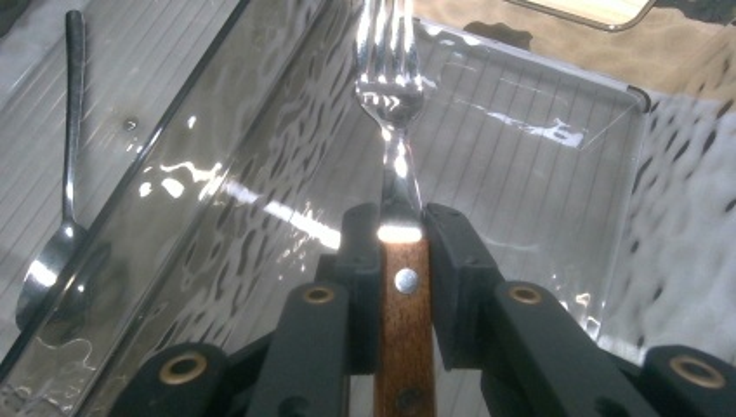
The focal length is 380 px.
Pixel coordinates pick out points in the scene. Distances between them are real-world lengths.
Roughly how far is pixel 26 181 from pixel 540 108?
27.4 cm

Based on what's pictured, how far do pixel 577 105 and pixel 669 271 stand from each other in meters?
0.11

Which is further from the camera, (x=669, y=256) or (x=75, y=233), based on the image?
(x=75, y=233)

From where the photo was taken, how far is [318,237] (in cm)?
18.4

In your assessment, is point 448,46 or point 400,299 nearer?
point 400,299

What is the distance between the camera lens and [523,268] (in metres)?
0.18

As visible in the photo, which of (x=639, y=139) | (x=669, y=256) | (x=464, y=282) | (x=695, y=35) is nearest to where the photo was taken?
(x=464, y=282)

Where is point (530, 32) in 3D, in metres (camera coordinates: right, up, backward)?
(0.089, 0.096, -0.205)

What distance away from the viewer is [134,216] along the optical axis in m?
0.12

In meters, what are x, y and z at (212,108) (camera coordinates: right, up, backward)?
(-0.054, 0.035, -0.132)

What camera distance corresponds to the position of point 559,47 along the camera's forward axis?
0.20 m

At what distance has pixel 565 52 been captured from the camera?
0.677 feet

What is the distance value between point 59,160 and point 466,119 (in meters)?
0.22

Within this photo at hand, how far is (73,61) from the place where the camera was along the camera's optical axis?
8.48 inches

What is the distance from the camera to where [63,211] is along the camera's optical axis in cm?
18.7

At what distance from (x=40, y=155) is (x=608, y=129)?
0.992ft

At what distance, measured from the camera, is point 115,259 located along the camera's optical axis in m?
0.11

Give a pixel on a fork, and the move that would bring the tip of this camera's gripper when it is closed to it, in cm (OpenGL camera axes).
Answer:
(391, 101), offset (-0.2, 3.5, 1.3)
